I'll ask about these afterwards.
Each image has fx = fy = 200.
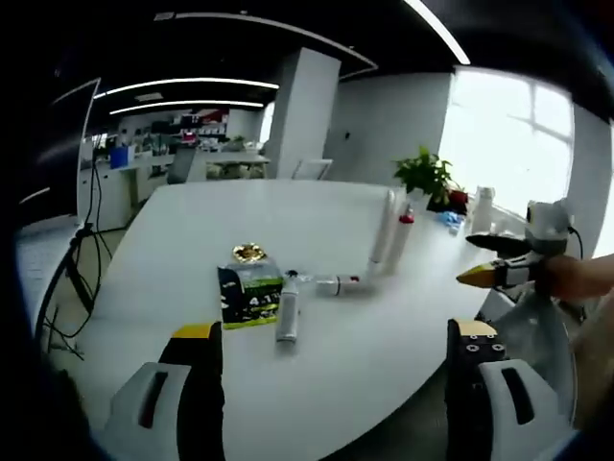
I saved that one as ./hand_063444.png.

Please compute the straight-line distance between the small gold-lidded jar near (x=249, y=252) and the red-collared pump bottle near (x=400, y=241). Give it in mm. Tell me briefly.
approx 322 millimeters
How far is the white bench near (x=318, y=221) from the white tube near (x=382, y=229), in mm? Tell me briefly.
Just about 305 millimeters.
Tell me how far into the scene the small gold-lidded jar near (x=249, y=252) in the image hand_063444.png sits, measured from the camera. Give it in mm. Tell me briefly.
Around 408 millimeters.
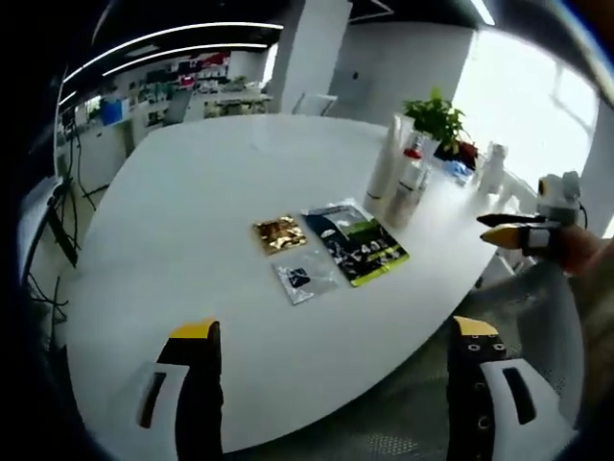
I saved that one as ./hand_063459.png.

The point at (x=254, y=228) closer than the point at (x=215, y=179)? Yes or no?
Yes.
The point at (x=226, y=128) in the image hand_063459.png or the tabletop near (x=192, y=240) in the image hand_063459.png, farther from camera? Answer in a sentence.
It's the point at (x=226, y=128) in the image hand_063459.png.
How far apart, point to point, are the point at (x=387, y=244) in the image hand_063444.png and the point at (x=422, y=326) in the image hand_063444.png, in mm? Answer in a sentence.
It's about 174 millimeters.
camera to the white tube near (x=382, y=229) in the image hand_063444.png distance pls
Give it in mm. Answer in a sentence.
Its depth is about 378 millimeters.
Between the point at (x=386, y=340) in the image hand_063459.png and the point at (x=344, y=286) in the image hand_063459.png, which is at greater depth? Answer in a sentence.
The point at (x=344, y=286) in the image hand_063459.png is further away.
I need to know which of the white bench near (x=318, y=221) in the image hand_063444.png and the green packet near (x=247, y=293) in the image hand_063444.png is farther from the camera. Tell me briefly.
Farther: the white bench
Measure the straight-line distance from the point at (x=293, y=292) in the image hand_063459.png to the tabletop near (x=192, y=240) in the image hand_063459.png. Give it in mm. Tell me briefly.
Approximately 161 millimeters.
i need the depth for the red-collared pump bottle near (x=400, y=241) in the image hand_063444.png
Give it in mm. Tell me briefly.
About 412 millimeters from the camera.
